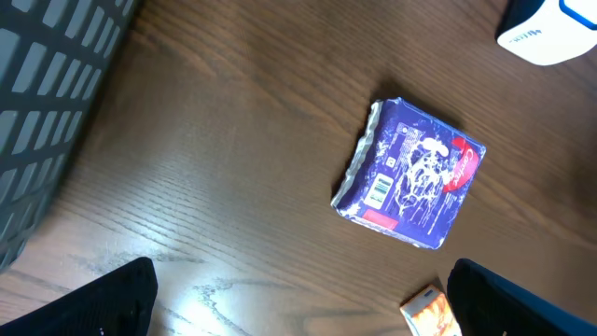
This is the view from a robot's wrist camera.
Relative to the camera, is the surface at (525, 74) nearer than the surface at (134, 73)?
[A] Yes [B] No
B
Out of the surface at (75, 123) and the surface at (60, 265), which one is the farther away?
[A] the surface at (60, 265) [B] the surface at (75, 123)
A
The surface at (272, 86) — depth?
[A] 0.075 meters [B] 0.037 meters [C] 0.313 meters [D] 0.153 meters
C
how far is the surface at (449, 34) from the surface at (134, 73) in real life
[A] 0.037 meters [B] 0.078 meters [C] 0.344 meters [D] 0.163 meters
C
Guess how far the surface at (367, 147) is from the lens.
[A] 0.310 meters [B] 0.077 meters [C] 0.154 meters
A
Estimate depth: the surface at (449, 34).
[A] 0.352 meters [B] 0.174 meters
A
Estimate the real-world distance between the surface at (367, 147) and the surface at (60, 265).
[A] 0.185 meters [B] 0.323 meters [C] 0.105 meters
B
